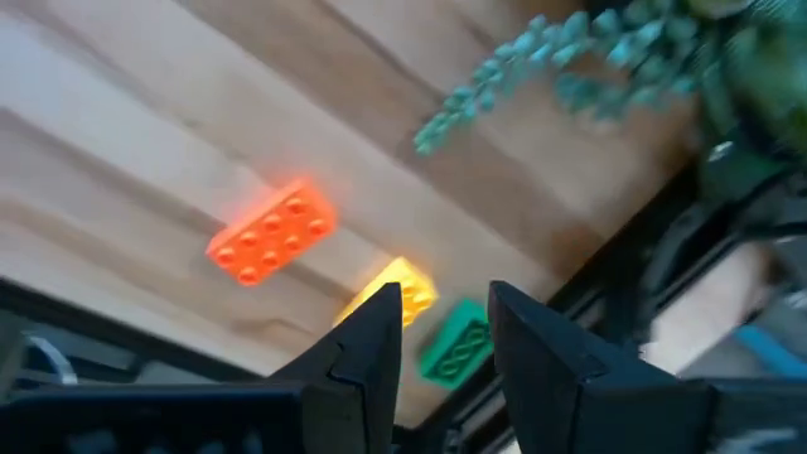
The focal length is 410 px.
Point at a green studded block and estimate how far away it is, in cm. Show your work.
Location: (460, 348)
Endpoints: (439, 331), (481, 361)
Span in the image = √((481 − 439)² + (361 − 331)²) = 52 px
Physical span ≈ 3.8 cm
Depth = focal length × physical span ÷ span in the image = 410 × 3.8 ÷ 52 = 30.0 cm
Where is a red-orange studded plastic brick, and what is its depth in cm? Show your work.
Location: (254, 247)
Endpoints: (224, 268), (324, 199)
Span in the image = √((324 − 224)² + (268 − 199)²) = 121 px
Physical span ≈ 6.6 cm
Depth = focal length × physical span ÷ span in the image = 410 × 6.6 ÷ 121 = 22.4 cm
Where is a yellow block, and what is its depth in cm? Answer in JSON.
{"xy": [419, 294], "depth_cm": 26.1}
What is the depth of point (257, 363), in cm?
28.7
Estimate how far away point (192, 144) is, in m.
0.212
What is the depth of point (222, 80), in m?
0.202
